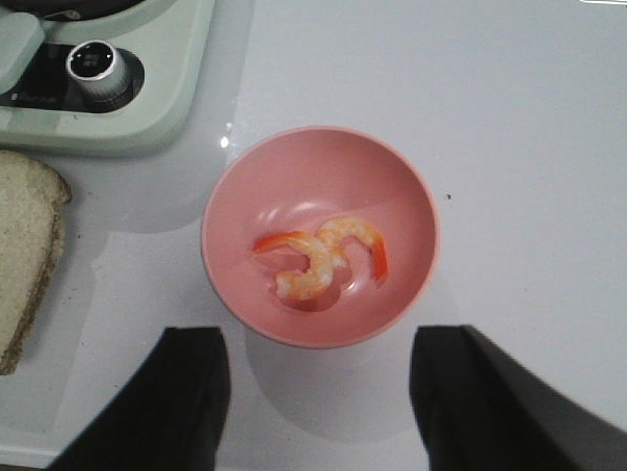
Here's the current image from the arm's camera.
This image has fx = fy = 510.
Question: How far away from the viewer does the point at (x=41, y=190) sit?
Answer: 13 inches.

Question: What depth does the camera see the point at (x=489, y=225) at?
Answer: 14 inches.

Question: I need to know if the point at (x=68, y=129) is closer than 5.6 inches to the camera.
Answer: No.

Question: need distance the point at (x=189, y=79) to the point at (x=41, y=190)
Answer: 5 inches.

Question: Please tell me the depth of the point at (x=109, y=9) as seen from the camera.
Answer: 14 inches.

Question: Could you estimate how far the point at (x=434, y=129) is from the camera?
Answer: 15 inches.

Question: Using depth, how far is the point at (x=68, y=129) from the point at (x=489, y=225)?
Answer: 11 inches.

Question: Is the point at (x=449, y=99) nearer than 10 inches to the camera or not?
Answer: No.

